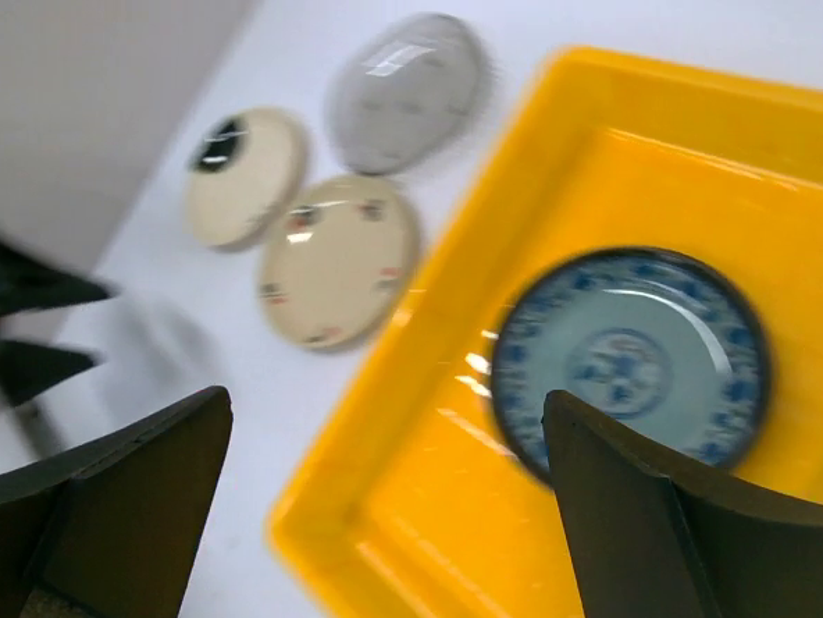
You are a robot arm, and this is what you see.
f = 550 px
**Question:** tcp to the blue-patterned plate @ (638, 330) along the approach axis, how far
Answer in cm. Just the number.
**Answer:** 12.0

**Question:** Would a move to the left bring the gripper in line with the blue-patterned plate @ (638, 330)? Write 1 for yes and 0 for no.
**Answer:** 0

